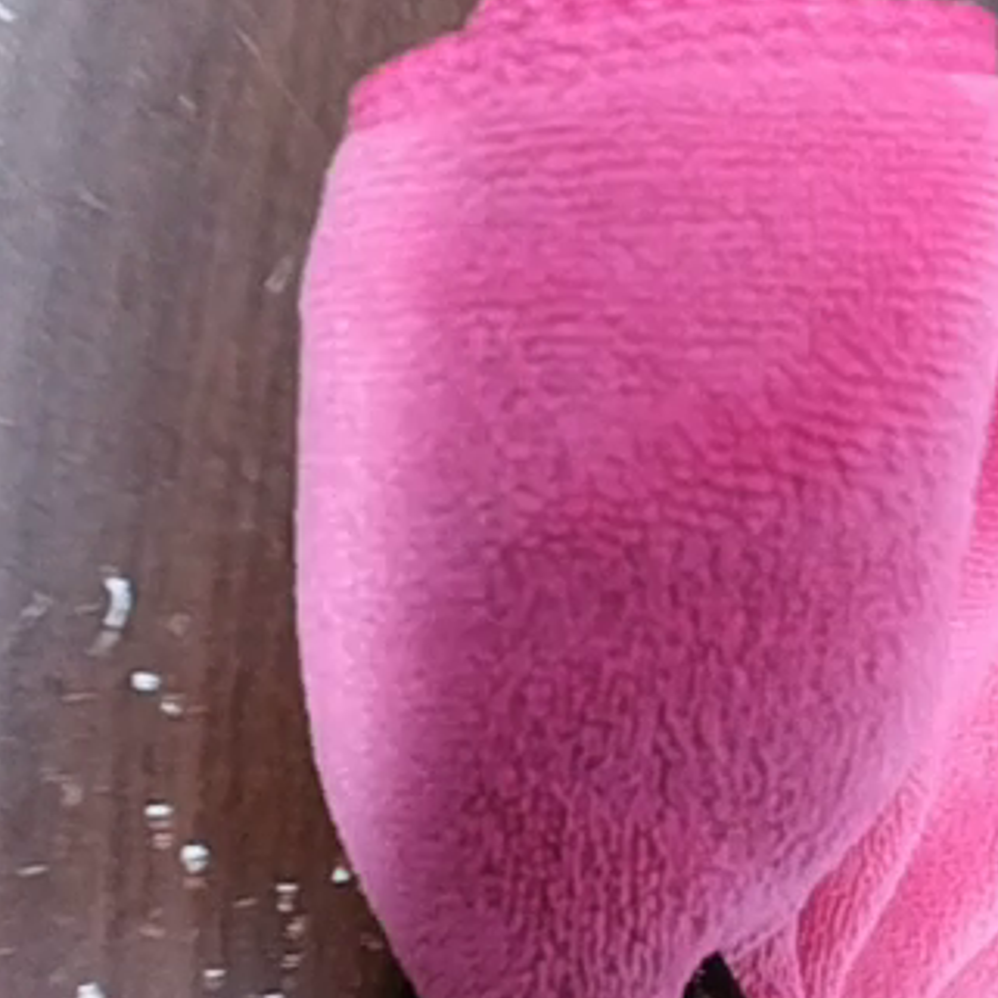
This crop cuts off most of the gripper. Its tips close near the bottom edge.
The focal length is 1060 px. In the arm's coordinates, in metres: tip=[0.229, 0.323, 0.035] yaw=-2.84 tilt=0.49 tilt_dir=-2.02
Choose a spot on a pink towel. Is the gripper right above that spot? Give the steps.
Pink towel: at (822, 592)
Spot straight below the gripper: (567, 981)
Error right in the image ≈ 0.015 m
Error up in the image ≈ 0.041 m
Image right, in the arm's axes = (cos(yaw), sin(yaw)) = (cos(-2.84), sin(-2.84)) = (-0.955, -0.297)
Image up, in the arm's axes = (-sin(yaw), cos(yaw)) = (0.297, -0.955)
Move = error right × image right + error up × image up = 0.015 × (-0.955, -0.297) + 0.041 × (0.297, -0.955) = (-0.002, -0.044) m
Goal = tip + move = (0.229, 0.323) + (-0.002, -0.044) = (0.227, 0.279) m
Length of the move = √((-0.002)² + (-0.044)²) = 0.044 m
Lined up (within 0.02 m)? 0.044 ≥ 0.02, so no
